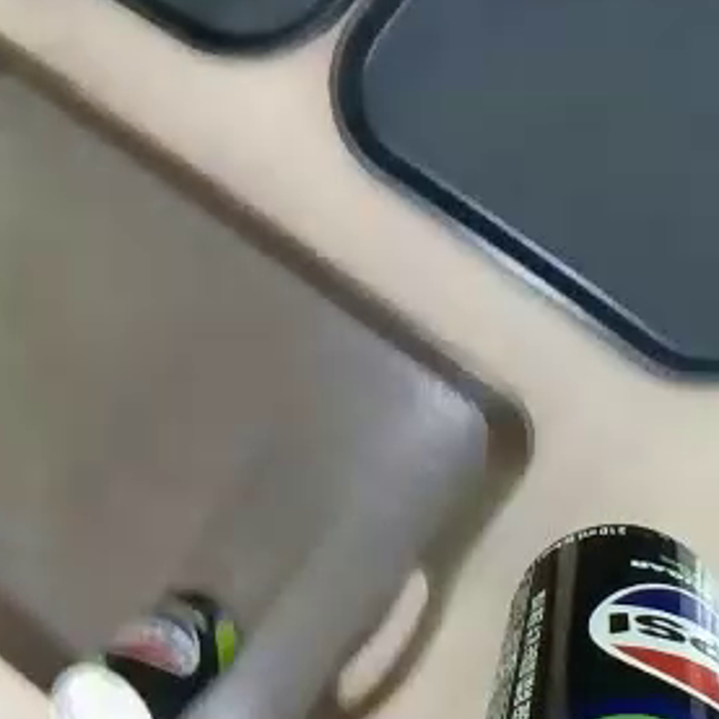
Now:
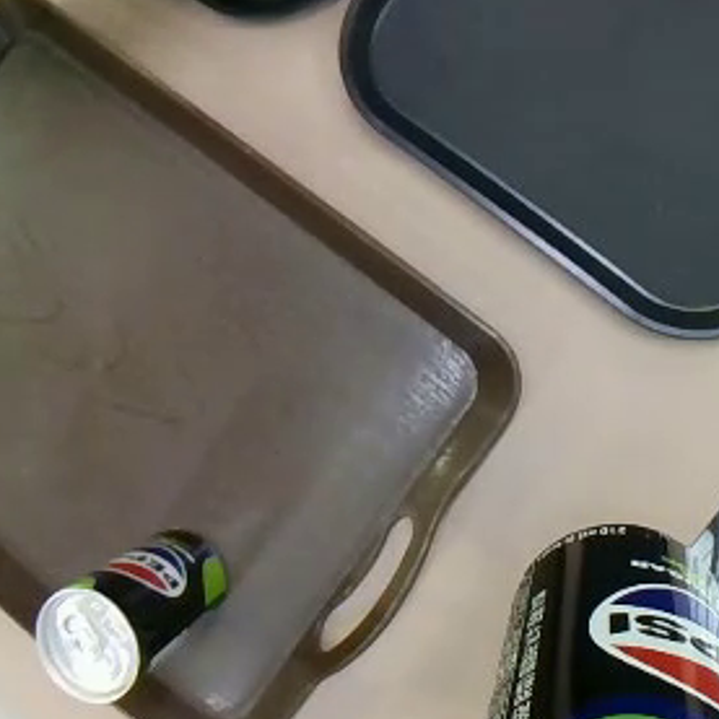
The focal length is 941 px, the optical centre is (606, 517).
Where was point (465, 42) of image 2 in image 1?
[463, 75]
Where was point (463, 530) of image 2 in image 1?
[479, 585]
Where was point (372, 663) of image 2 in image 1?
[394, 713]
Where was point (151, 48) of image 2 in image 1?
[129, 90]
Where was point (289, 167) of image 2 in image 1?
[282, 214]
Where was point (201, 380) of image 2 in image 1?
[202, 438]
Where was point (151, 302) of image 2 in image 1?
[146, 359]
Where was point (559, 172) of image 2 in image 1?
[567, 214]
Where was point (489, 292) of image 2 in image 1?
[497, 341]
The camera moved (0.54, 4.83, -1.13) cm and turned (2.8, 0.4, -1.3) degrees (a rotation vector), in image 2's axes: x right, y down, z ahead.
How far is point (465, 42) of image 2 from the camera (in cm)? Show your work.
In image 1: (463, 75)
Lens distortion: too large to triangulate
Estimated depth ≈ 42.6 cm
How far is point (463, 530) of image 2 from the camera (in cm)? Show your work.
In image 1: (479, 585)
Lens distortion: small
With the camera's turn undone = (479, 585) rotated by (-2.8, -0.4, 1.3) degrees = (470, 629)
Disparity in y = 629 − 530 = 99 px
Pixels from centre = 629 − 517 = 112 px
Depth = (focal length × move down − pixels from centre × move ahead) ÷ disparity = (941 × 4.83 − 112 × (-1.13)) ÷ 99 = (4545.03 − (-126.56)) ÷ 99 = 4671.59 ÷ 99 = 47.2 cm
